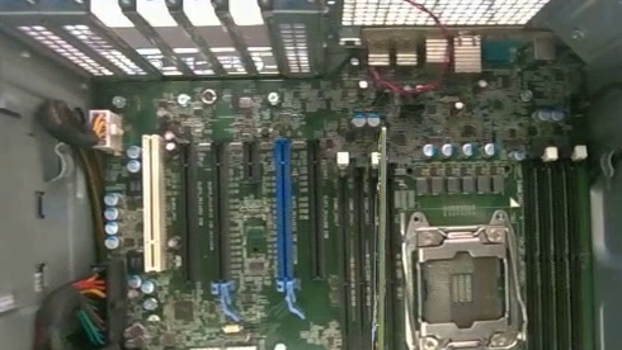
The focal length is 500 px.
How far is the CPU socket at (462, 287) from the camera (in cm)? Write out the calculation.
Real span ≈ 7.7 cm
Endpoints: (405, 290), (519, 286)
Span in the image = sqrt((519 - 405)^2 + (290 - 286)^2) = 114 px
Depth = focal length * real span / span in the image = 500 * 7.7 / 114 = 33.8 cm
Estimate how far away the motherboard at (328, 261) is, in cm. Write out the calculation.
Real span ≈ 30.7 cm
Endpoints: (128, 271), (590, 248)
Span in the image = sqrt((590 - 128)^2 + (271 - 248)^2) = 463 px
Depth = focal length * real span / span in the image = 500 * 30.7 / 463 = 33.2 cm
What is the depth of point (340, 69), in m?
0.334
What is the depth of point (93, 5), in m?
0.220
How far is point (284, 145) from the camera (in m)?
0.321
